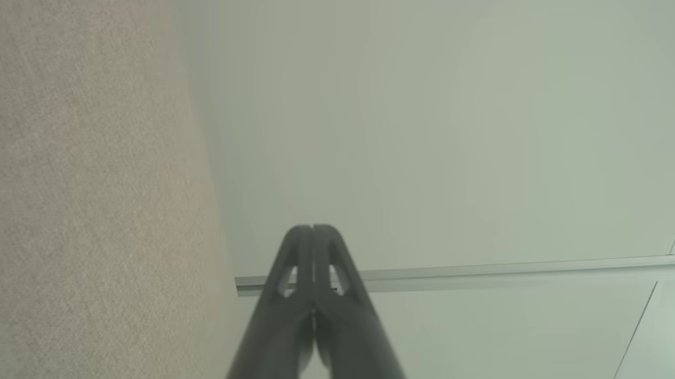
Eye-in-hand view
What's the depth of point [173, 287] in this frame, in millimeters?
332 mm.
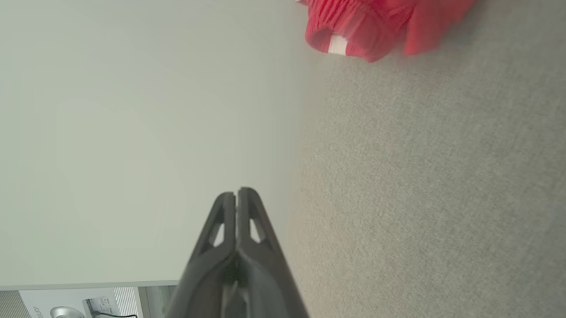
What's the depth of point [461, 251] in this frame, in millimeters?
189 mm.
